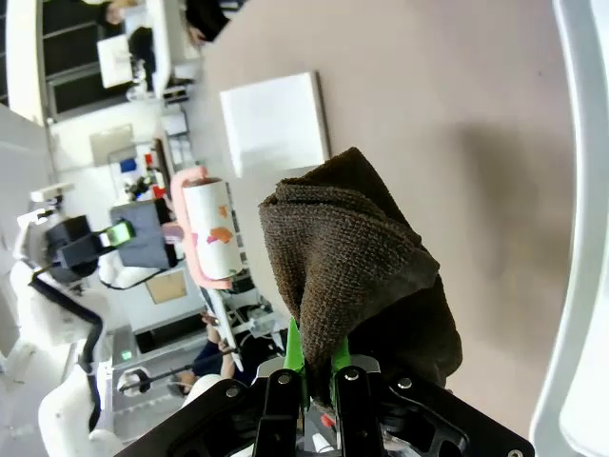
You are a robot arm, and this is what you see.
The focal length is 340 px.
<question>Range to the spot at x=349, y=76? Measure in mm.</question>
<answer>314 millimetres</answer>
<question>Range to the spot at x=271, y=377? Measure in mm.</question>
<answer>96 millimetres</answer>
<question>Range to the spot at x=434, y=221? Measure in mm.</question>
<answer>274 millimetres</answer>
